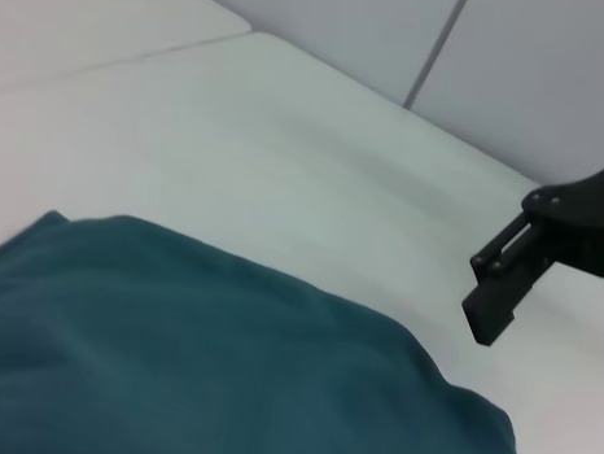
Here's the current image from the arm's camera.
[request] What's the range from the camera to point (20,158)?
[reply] 44.8 centimetres
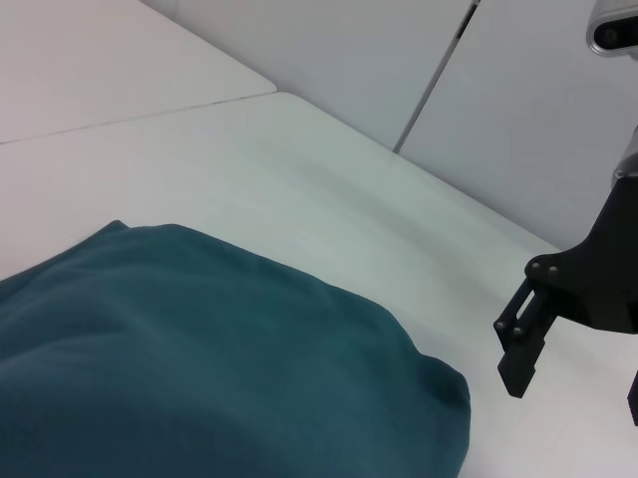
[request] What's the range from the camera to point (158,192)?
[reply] 47.3 centimetres
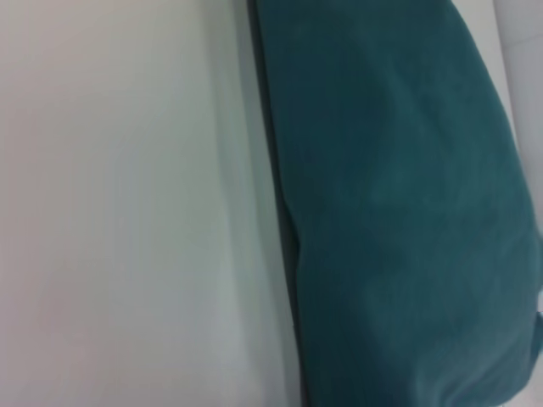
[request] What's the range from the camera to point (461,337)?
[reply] 20.1 centimetres
